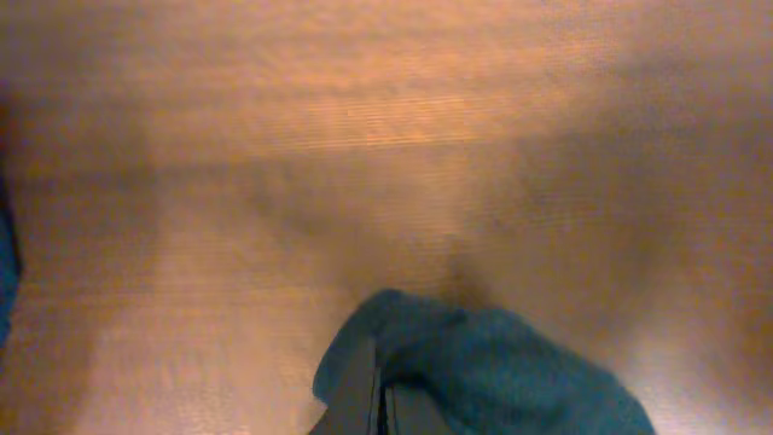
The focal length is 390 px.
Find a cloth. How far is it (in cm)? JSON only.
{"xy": [509, 384], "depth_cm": 21.4}
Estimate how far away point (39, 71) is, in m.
0.259
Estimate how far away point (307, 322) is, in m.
0.223
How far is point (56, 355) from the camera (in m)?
0.223
